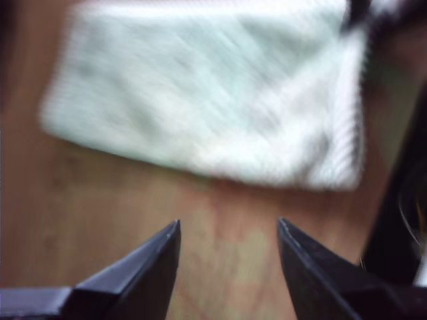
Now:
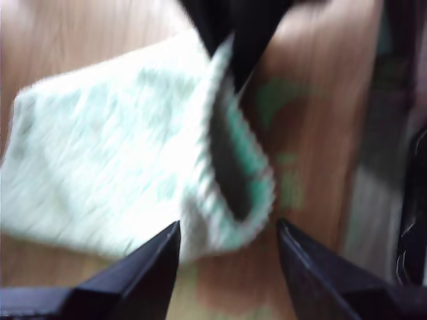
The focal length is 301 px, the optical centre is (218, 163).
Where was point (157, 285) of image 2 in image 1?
on the gripper
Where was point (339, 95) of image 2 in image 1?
[410, 76]
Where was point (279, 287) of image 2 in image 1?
[337, 207]
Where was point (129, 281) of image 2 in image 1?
on the gripper
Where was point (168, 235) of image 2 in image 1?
on the gripper
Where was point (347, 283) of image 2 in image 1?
on the gripper
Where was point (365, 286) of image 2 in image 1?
on the gripper
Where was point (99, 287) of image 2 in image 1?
on the gripper
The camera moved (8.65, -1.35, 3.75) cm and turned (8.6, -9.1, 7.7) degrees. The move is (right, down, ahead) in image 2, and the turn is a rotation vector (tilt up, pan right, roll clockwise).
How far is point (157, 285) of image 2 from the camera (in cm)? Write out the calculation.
In image 1: it moves with the camera, so can't triangulate
Estimated depth ≈ 10.0 cm
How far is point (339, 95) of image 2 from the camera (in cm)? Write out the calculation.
In image 1: (410, 76)
Lens distortion: small
Without the rotation = (410, 76) rotated by (-8.6, 9.1, -7.7) degrees = (463, 86)
Shift in x = 463 - 339 = 124 px
Pixels from centre = 463 - 218 = 245 px
Depth = (focal length × move right - pixels from centre × move ahead) / shift = (301 × 8.65 - 245 × 3.75) / 124 = (2603.65 - 918.75) / 124 = 1684.9 / 124 = 13.6 cm
